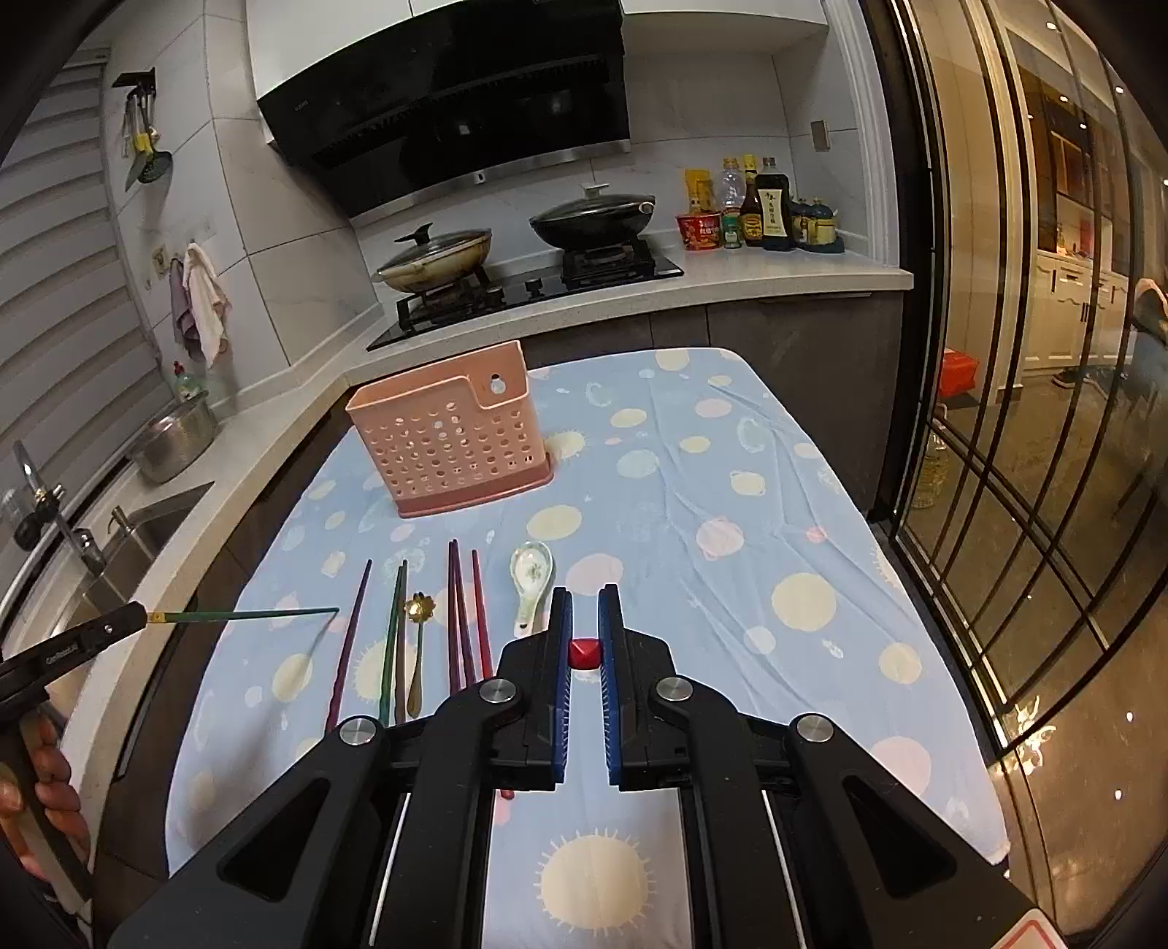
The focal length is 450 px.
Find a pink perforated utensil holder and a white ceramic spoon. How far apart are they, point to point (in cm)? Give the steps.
Pink perforated utensil holder: at (452, 430), depth ≈ 42.8 cm
White ceramic spoon: at (533, 558), depth ≈ 39.2 cm
Offset in the image plane ≈ 14.6 cm
Depth offset = 42.8 - 39.2 = 3.6 cm
Straight-line distance = sqrt(offset in the image plane^2 + depth offset^2) = sqrt(14.6^2 + 3.6^2) = 15.0 cm
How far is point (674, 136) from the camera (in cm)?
103.8
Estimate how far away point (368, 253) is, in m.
1.22
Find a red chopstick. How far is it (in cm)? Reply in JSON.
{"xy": [480, 607], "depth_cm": 36.2}
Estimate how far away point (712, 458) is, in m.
0.46
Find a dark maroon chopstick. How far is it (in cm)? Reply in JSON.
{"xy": [347, 650], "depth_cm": 34.5}
